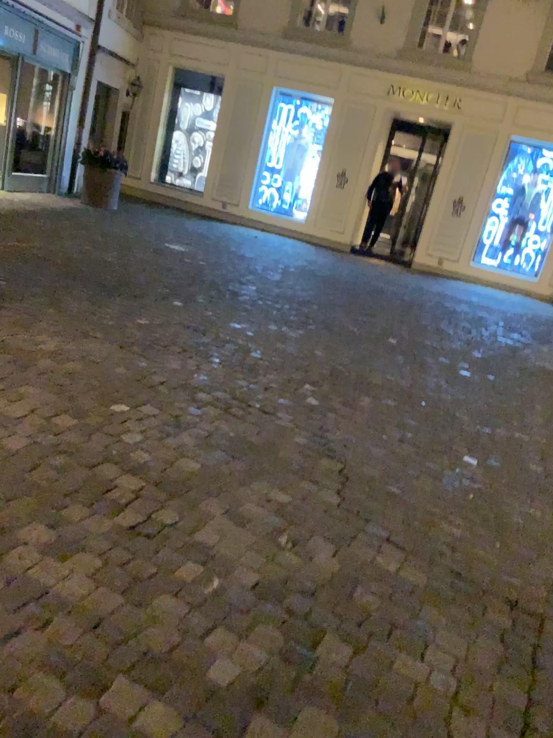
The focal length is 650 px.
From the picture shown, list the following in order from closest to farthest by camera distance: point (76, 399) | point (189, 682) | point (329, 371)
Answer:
point (189, 682), point (76, 399), point (329, 371)

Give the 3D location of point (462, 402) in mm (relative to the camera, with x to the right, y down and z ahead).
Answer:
(1346, 240, 4655)

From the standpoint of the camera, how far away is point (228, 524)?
2357 millimetres

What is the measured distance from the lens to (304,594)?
2.07 metres

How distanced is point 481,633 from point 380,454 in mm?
1401

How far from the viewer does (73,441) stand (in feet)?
8.83

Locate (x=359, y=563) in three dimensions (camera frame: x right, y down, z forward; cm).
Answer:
(30, 69, 230)

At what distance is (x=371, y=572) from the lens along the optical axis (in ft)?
7.42

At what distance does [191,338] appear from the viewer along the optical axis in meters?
4.51

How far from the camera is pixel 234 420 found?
3301mm

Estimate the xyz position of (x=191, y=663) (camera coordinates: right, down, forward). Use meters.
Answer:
(-0.22, 0.77, 1.69)

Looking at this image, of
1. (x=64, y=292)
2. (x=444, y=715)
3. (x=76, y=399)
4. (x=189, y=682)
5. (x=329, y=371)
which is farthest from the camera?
(x=64, y=292)

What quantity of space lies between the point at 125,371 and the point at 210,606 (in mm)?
1940

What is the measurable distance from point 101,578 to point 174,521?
41cm

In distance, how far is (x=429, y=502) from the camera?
295 centimetres

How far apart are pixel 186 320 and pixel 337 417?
1.72 metres

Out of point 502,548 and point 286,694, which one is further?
point 502,548

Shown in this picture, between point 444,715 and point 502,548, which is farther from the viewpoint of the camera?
point 502,548

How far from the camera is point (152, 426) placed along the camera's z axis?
3.01m

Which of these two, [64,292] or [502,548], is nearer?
[502,548]

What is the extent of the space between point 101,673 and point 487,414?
365cm

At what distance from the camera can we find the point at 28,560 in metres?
1.92

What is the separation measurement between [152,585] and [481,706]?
1.00 m
